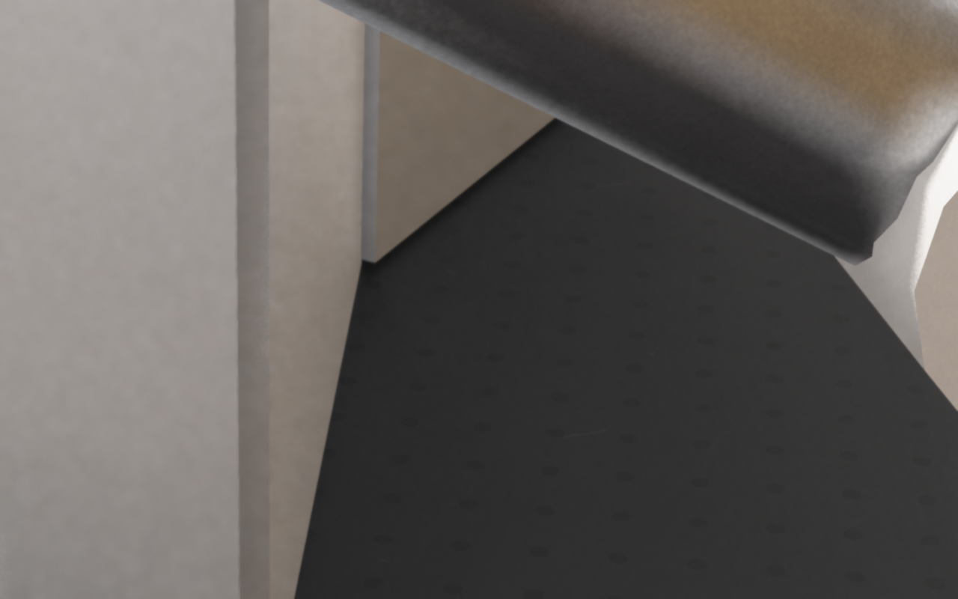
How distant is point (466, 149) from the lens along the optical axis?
1009 mm

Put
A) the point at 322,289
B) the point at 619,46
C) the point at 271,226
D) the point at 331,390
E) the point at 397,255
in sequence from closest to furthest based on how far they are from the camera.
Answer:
the point at 619,46, the point at 271,226, the point at 322,289, the point at 331,390, the point at 397,255

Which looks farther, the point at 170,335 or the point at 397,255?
the point at 397,255

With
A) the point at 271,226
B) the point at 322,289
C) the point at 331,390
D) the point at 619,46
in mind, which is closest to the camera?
the point at 619,46

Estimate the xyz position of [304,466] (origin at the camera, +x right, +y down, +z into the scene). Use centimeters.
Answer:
(-5.1, 4.8, 78.8)

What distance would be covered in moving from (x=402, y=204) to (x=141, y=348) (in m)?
0.31

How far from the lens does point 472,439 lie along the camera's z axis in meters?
0.86

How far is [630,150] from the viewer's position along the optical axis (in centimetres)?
50.8

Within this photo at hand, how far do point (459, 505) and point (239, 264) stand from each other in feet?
0.60

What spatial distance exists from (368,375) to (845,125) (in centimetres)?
41.7

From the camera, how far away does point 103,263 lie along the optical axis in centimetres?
66.1

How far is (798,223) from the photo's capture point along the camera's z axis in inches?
20.34

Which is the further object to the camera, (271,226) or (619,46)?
(271,226)

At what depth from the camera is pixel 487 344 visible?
0.92m

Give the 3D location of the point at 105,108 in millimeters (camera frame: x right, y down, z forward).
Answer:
(-89, -45, 642)

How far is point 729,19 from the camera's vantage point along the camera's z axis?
1.573 ft

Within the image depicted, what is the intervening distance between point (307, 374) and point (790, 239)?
273 millimetres

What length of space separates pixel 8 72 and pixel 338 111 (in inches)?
8.23

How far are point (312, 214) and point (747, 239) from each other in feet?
0.88

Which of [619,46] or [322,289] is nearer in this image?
[619,46]

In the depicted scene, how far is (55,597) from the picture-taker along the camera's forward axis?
707mm

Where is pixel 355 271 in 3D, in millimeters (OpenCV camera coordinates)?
(-43, -10, 939)

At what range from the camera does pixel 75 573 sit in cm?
70.3
